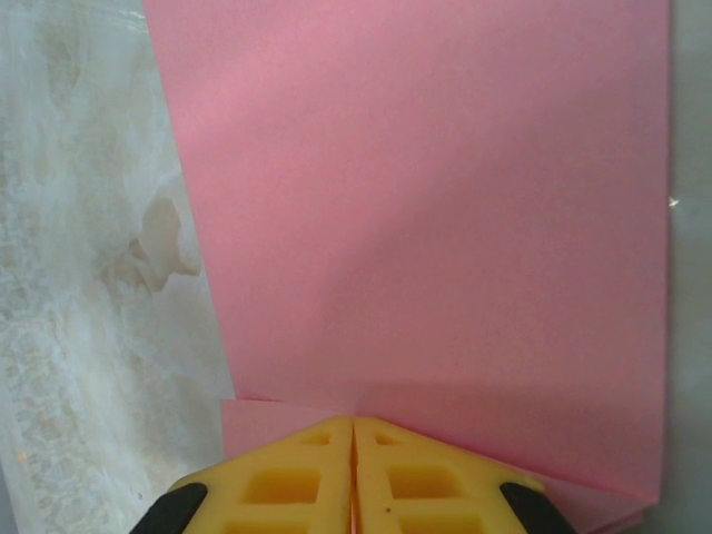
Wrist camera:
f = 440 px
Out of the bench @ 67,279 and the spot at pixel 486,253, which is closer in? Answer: the spot at pixel 486,253
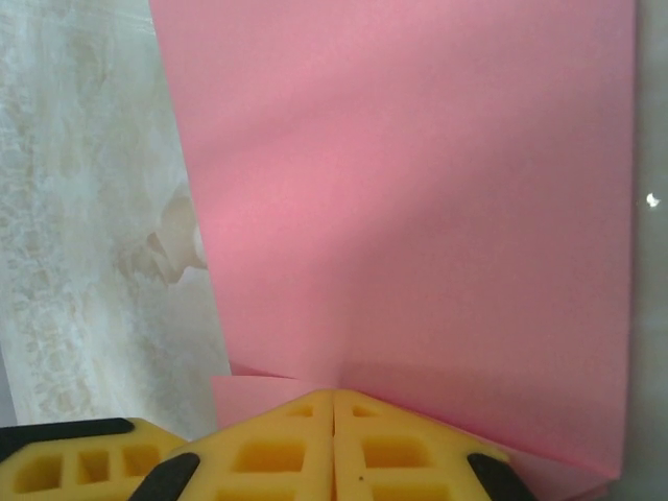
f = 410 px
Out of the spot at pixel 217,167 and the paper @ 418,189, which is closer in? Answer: the paper @ 418,189
